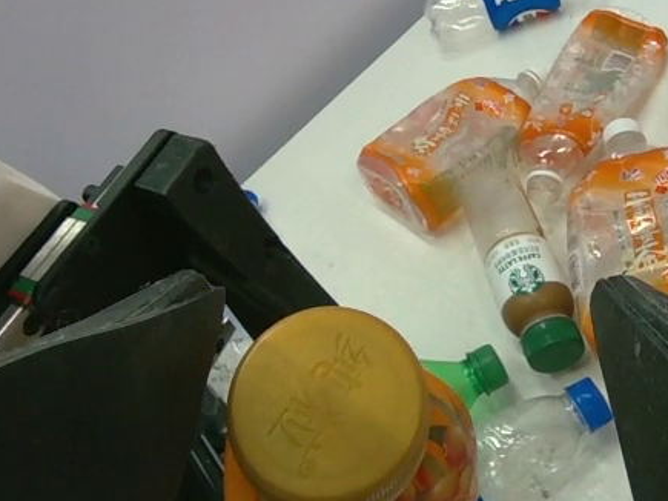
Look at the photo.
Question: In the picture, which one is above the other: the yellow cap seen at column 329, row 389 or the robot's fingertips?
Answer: the robot's fingertips

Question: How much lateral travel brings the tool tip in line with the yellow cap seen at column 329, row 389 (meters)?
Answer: left 0.014

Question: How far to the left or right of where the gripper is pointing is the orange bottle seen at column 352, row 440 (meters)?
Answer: left 0.009

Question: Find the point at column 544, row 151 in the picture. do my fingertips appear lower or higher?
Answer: lower

